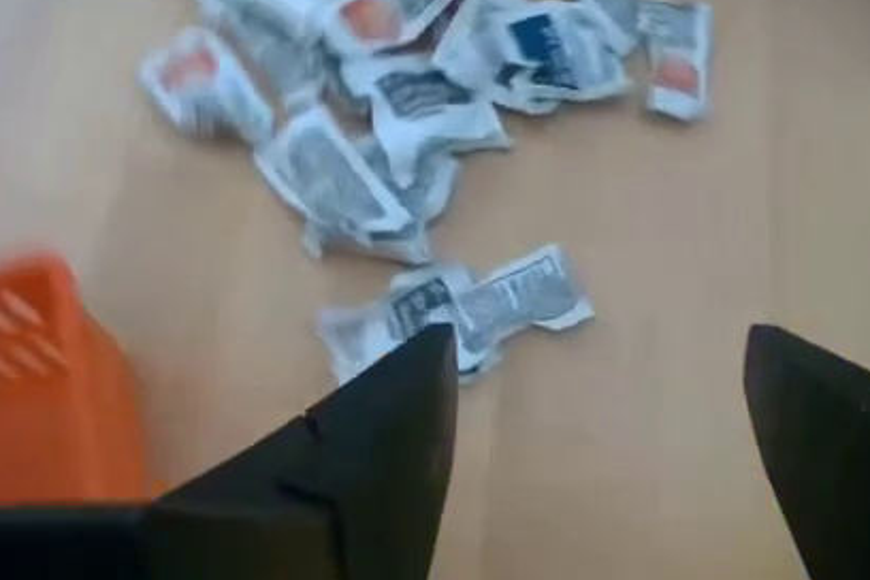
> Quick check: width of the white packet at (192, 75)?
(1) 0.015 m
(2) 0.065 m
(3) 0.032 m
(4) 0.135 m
3
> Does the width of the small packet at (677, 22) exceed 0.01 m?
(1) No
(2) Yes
2
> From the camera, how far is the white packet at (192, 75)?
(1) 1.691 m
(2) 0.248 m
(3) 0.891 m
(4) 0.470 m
2
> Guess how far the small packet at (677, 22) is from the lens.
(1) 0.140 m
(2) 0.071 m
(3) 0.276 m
3
